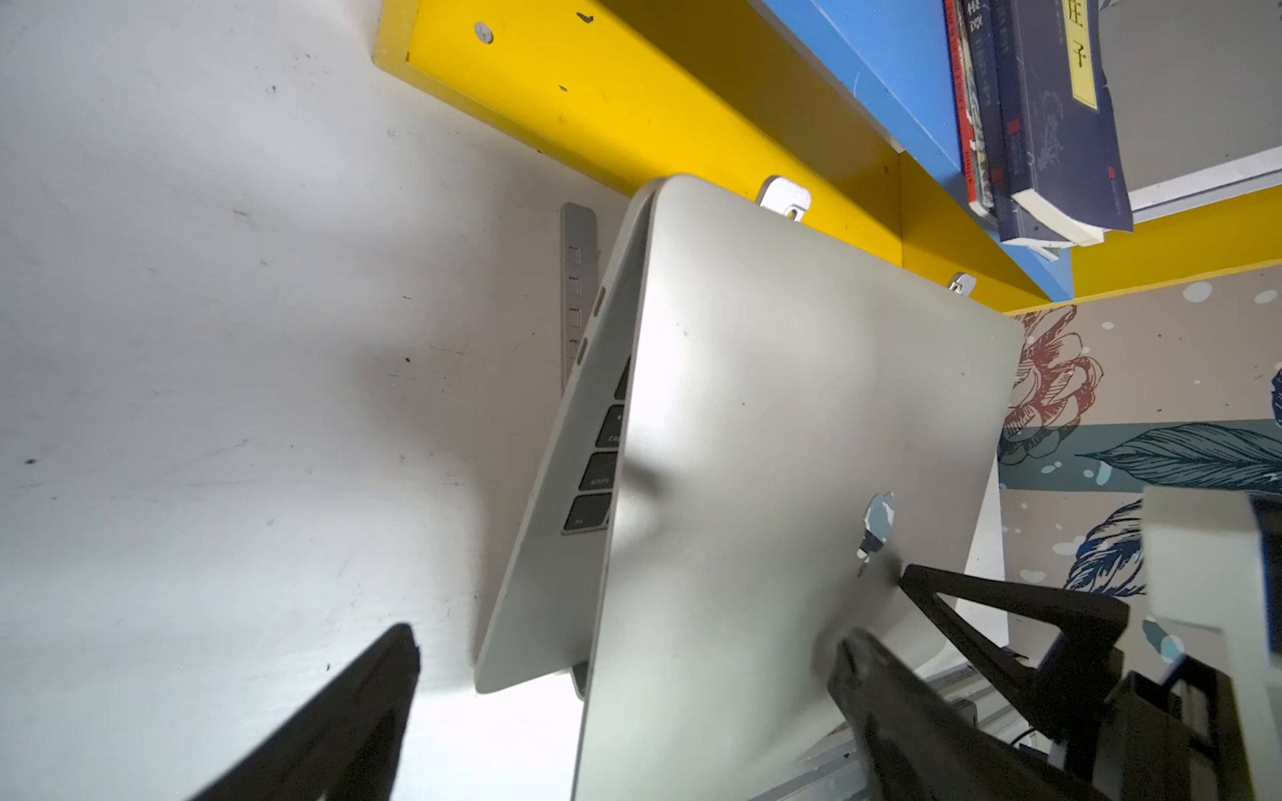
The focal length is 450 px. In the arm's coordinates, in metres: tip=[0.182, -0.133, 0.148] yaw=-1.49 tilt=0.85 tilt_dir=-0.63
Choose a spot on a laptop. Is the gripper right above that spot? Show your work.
Laptop: at (790, 385)
Spot straight below the gripper: (451, 545)
Offset right in the image ~ 0.064 m
Offset up in the image ~ 0.059 m
Image right, in the arm's axes = (cos(yaw), sin(yaw)) = (cos(-1.49), sin(-1.49)) = (0.081, -0.997)
Image up, in the arm's axes = (-sin(yaw), cos(yaw)) = (0.997, 0.081)
Move = offset right * image right + offset up * image up = 0.064 * (0.081, -0.997) + 0.059 * (0.997, 0.081) = (0.064, -0.059) m
New position = tip + move = (0.182, -0.133) + (0.064, -0.059) = (0.246, -0.192) m
Distance to move = sqrt(0.064**2 + (-0.059)**2) = 0.087 m
Lined up (within 0.02 m)? 0.087 >= 0.02, so no
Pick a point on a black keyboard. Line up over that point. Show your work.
Black keyboard: at (589, 510)
Spot straight below the gripper: (451, 545)
Offset right in the image ~ 0.031 m
Offset up in the image ~ 0.019 m
Image right, in the arm's axes = (cos(yaw), sin(yaw)) = (cos(-1.49), sin(-1.49)) = (0.081, -0.997)
Image up, in the arm's axes = (-sin(yaw), cos(yaw)) = (0.997, 0.081)
Move = offset right * image right + offset up * image up = 0.031 * (0.081, -0.997) + 0.019 * (0.997, 0.081) = (0.021, -0.029) m
New position = tip + move = (0.182, -0.133) + (0.021, -0.029) = (0.203, -0.162) m
Distance to move = sqrt(0.021**2 + (-0.029)**2) = 0.036 m
Already lined up (within 0.02 m)? 0.036 >= 0.02, so no
